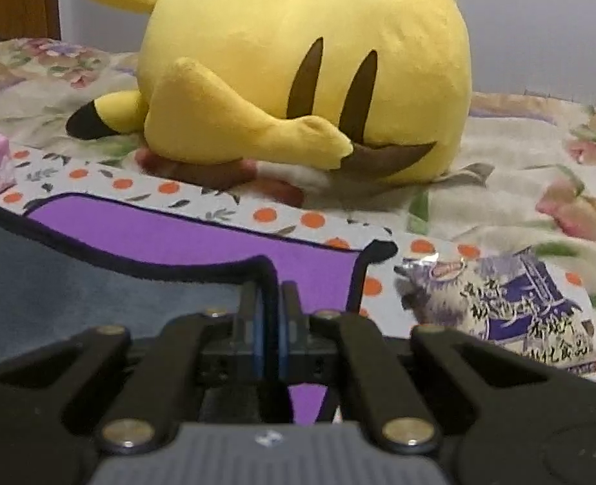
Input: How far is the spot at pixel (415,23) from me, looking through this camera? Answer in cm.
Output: 40.9 cm, roughly.
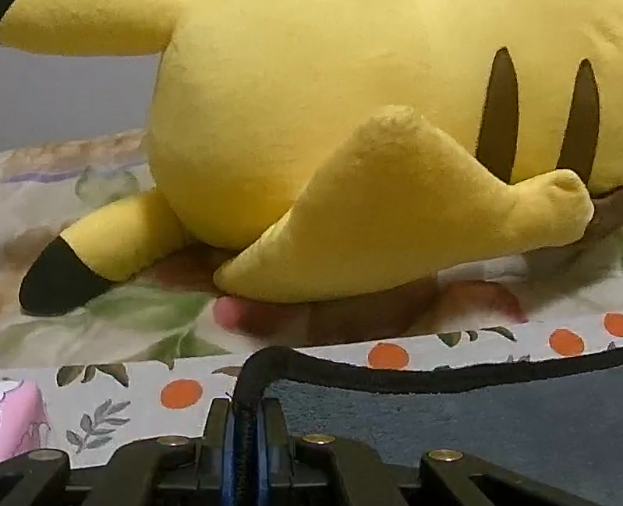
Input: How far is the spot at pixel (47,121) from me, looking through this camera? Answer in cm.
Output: 135.0 cm, roughly.
